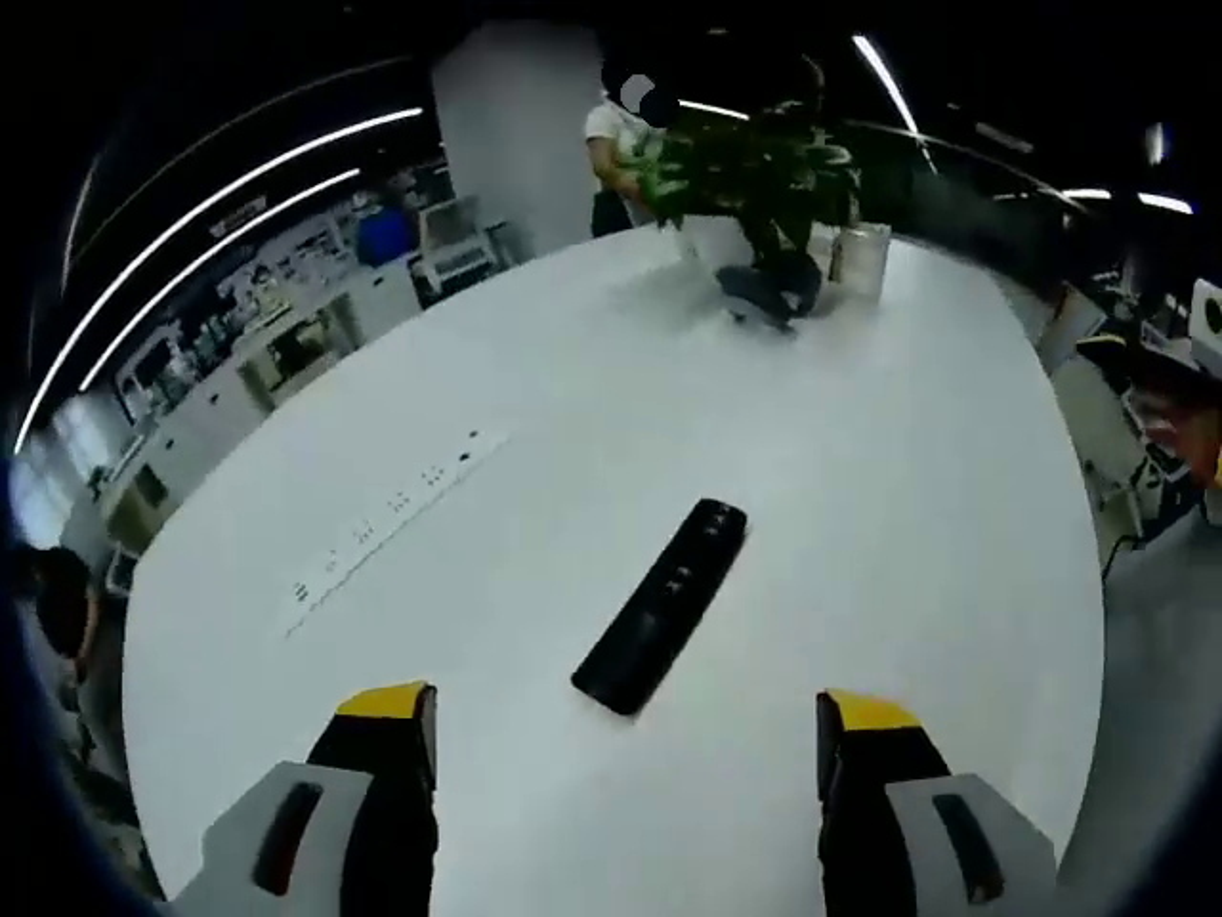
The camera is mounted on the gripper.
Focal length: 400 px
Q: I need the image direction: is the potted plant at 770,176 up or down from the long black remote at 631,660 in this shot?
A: up
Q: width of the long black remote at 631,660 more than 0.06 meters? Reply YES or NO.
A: NO
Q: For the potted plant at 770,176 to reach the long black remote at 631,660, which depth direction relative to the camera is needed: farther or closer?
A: closer
